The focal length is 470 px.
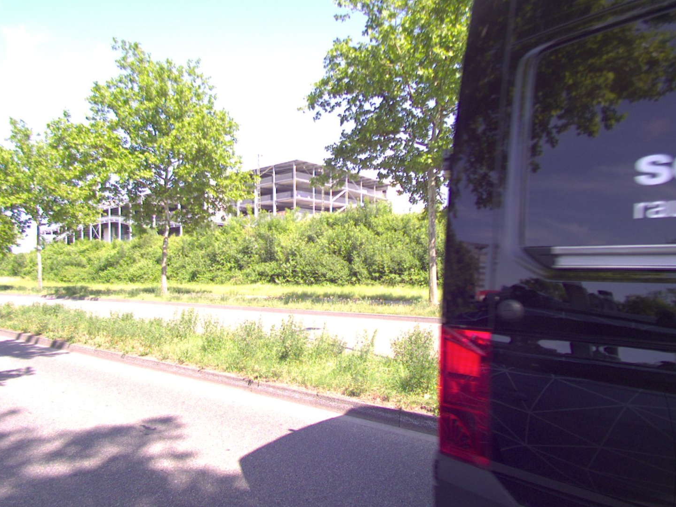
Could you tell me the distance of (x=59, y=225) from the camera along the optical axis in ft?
123

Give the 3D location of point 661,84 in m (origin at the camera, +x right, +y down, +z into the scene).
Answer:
(0.75, -0.38, 1.18)

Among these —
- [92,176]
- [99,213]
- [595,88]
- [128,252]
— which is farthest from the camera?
[128,252]

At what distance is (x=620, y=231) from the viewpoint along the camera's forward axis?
131cm

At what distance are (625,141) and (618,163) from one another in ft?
0.70

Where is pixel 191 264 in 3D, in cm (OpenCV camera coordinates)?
(-1368, 95, 4253)

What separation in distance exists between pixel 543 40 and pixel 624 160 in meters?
0.38

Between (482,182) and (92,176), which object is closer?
(482,182)

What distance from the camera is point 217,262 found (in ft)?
129

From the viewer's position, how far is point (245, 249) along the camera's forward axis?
126 ft

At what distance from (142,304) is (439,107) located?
2188 centimetres

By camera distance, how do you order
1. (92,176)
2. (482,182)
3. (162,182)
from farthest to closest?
(162,182)
(92,176)
(482,182)

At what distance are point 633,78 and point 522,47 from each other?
0.93 feet

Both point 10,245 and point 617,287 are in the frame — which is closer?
point 617,287

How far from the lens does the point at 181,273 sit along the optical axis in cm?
3968

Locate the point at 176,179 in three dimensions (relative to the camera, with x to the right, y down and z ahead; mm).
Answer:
(-8405, -3696, 23744)

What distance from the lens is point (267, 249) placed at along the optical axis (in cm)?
3513

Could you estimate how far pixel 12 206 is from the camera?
1156 inches

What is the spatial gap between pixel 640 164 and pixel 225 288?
114ft

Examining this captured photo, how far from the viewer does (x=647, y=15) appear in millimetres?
1327

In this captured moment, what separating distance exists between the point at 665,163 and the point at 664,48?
0.27 m

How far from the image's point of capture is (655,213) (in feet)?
4.16

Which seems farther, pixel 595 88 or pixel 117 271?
pixel 117 271
